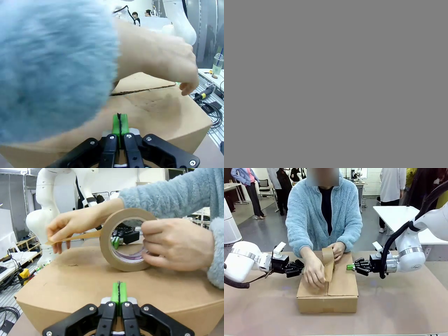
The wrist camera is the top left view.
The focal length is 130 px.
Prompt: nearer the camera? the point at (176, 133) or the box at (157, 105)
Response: The point at (176, 133).

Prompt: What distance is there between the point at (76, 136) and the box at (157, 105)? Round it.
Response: 14 cm.

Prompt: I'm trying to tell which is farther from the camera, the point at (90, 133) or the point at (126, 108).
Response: The point at (126, 108).

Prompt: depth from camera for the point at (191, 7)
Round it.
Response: 237 cm.

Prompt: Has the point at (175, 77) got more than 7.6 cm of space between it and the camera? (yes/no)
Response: Yes.

